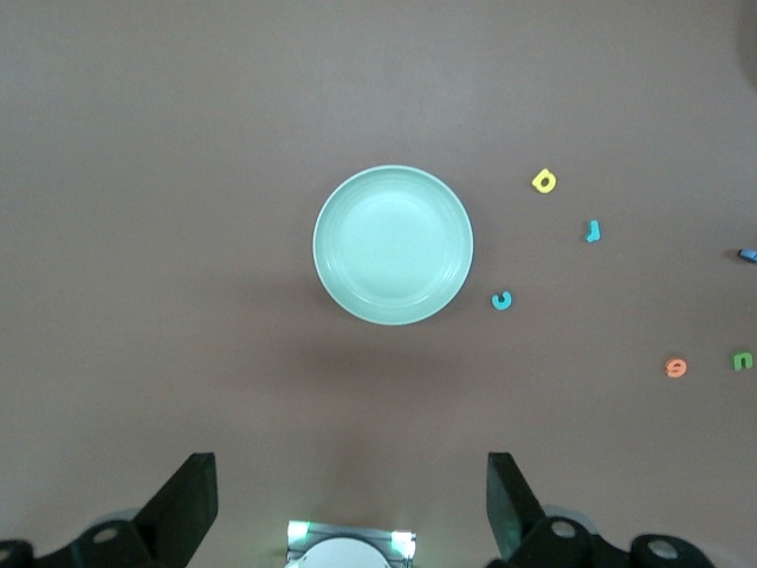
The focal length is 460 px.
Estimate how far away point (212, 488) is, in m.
0.15
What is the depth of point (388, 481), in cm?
66.7
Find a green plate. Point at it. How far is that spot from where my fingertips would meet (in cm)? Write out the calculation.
Where the fingertips would meet: at (353, 462), depth: about 16.4 cm
Green plate: at (393, 237), depth: about 58.1 cm
Forward = object depth - fingertip depth = 58.1 - 16.4 = 41.7 cm
Right of the fingertips: about 2.4 cm
Down from the fingertips: about -12.8 cm
Straight-line distance = sqrt(forward^2 + right^2 + down^2) = sqrt(41.7^2 + 2.4^2 + (-12.8)^2) = 43.7 cm
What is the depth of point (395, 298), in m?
0.59
